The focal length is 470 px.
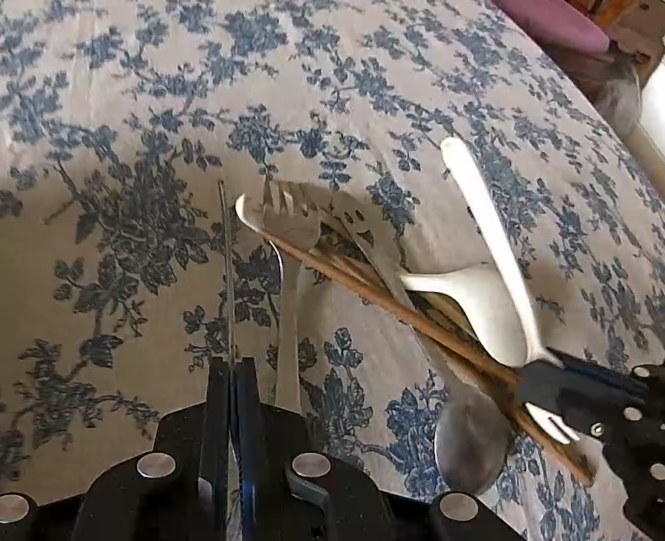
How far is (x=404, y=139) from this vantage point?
298 millimetres

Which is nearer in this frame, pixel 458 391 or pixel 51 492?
pixel 51 492

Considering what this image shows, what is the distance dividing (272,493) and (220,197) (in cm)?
18.0

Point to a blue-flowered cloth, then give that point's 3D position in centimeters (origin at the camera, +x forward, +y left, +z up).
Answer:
[157, 40], at (28.9, 11.8, 16.4)

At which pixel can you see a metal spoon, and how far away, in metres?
(471, 447), 0.195 metres

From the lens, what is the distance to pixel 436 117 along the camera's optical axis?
32.2 cm

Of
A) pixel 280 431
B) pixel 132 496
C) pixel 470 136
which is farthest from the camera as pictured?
pixel 470 136

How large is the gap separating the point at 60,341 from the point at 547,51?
106.2 cm

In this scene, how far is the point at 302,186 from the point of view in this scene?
25.0 cm

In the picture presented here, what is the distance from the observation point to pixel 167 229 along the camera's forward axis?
21.2cm

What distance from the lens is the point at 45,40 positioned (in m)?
0.26

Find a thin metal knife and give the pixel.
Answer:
[227, 270]

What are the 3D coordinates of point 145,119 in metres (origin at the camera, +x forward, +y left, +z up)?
(0.246, 0.105, 0.088)

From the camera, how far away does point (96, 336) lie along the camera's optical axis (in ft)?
0.58

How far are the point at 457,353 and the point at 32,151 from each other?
244 mm

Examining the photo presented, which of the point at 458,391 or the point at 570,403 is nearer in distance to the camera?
the point at 570,403

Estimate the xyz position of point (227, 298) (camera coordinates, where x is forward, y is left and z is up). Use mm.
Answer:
(203, 46, -12)

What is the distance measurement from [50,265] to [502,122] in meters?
0.33

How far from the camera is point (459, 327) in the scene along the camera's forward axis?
229 millimetres

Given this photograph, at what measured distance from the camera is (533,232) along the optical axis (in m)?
0.29
